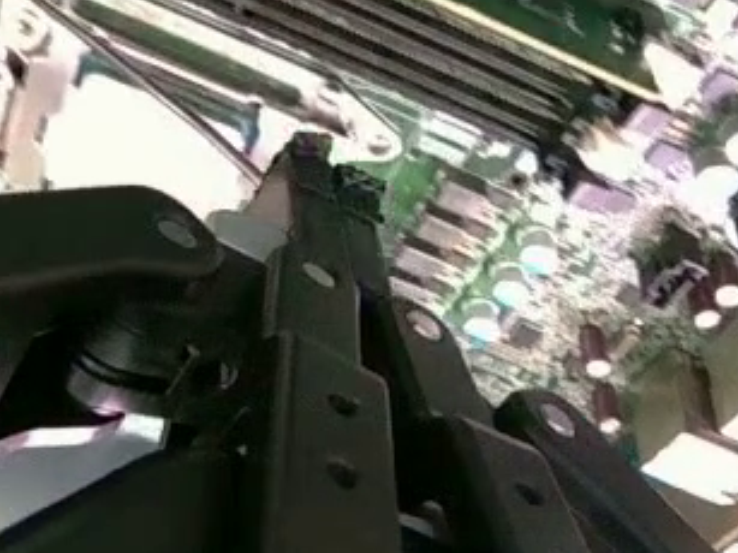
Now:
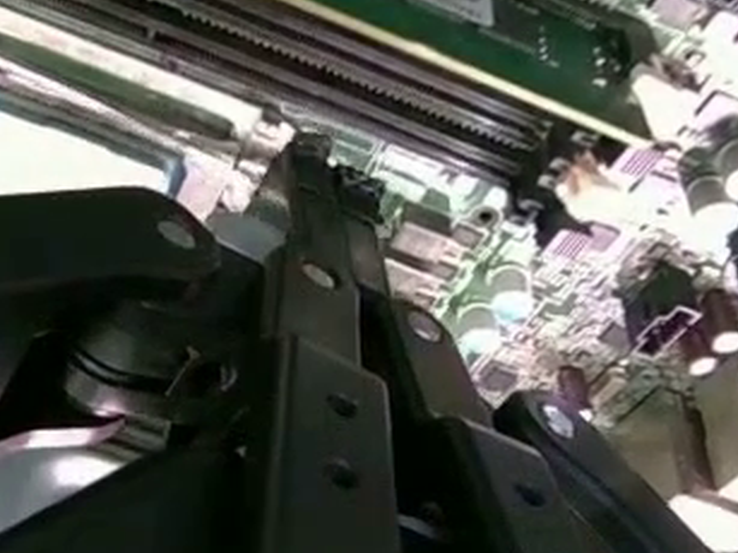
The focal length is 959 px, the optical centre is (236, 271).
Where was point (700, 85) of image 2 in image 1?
[705, 63]
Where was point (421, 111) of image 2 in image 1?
[463, 83]
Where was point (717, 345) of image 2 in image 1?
[719, 297]
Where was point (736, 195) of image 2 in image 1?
[736, 161]
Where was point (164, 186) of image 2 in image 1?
[239, 144]
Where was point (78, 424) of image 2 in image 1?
on the gripper
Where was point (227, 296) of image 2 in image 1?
on the gripper
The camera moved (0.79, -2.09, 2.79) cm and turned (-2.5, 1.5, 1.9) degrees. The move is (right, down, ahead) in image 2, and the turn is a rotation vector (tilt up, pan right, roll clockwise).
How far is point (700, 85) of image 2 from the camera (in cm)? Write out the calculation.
Same point in image 1: (705, 63)
Lens distortion: small
Without the rotation = (705, 63) rotated by (2.5, -1.5, -1.9) degrees = (671, 7)
Disparity in y = 7 − 85 = -78 px
Pixels from centre = 7 − 271 = -264 px
Depth = (focal length × move down − pixels from centre × move ahead) ÷ disparity = (959 × (-2.09) − (-264) × 2.79) ÷ (-78) = (-2004.31 − (-736.56)) ÷ (-78) = -1267.75 ÷ (-78) = 16.3 cm
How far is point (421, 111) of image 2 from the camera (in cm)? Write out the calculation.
Same point in image 1: (463, 83)
Lens distortion: small
Without the rotation = (463, 83) rotated by (2.5, -1.5, -1.9) degrees = (432, 33)
Disparity in y = 33 − 111 = -78 px
Pixels from centre = 33 − 271 = -238 px
Depth = (focal length × move down − pixels from centre × move ahead) ÷ disparity = (959 × (-2.09) − (-238) × 2.79) ÷ (-78) = (-2004.31 − (-664.02)) ÷ (-78) = -1340.29 ÷ (-78) = 17.2 cm
